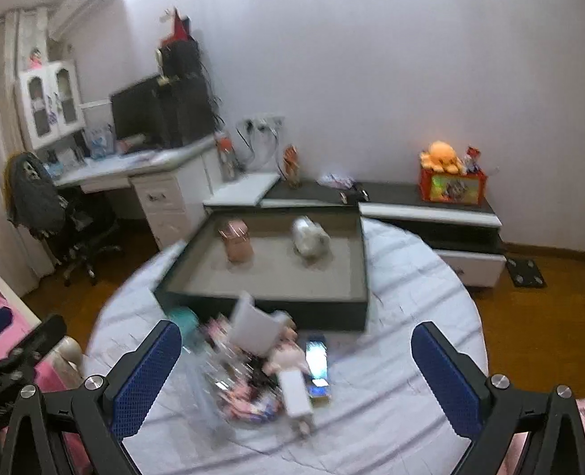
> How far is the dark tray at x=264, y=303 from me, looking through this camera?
0.307 metres
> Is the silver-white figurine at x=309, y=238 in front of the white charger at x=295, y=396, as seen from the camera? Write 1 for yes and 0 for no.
0
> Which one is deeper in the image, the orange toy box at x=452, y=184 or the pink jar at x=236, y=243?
The orange toy box
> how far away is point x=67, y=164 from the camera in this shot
1.743 metres
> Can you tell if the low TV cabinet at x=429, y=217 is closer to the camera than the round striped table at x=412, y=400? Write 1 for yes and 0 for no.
0
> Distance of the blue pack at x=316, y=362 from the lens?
0.270 metres
